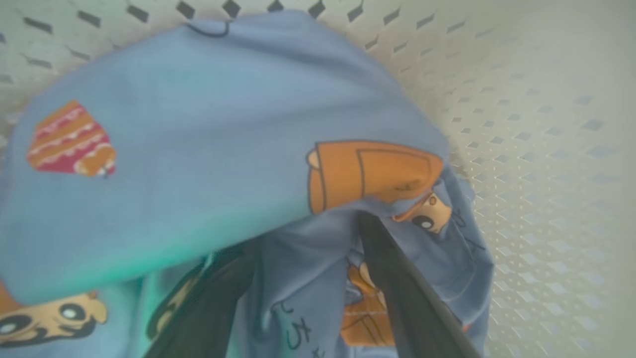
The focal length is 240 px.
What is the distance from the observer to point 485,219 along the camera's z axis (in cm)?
17.4

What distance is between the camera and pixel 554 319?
0.141 m

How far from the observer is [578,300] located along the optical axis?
129 mm

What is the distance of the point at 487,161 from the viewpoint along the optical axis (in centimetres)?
14.9

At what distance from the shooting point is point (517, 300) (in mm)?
163

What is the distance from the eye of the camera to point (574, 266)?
131 millimetres

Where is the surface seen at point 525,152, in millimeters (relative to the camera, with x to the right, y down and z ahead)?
(116, -12, 132)

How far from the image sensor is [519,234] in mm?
156

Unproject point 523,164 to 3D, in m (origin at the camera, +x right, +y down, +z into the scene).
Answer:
(0.119, -0.005, 0.137)

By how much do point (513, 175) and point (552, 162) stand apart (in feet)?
0.068

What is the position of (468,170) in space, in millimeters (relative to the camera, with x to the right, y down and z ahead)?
(100, -2, 160)

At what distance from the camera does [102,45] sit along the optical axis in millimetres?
81

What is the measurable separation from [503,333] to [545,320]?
3.4 centimetres

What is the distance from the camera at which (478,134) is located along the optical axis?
0.454 ft
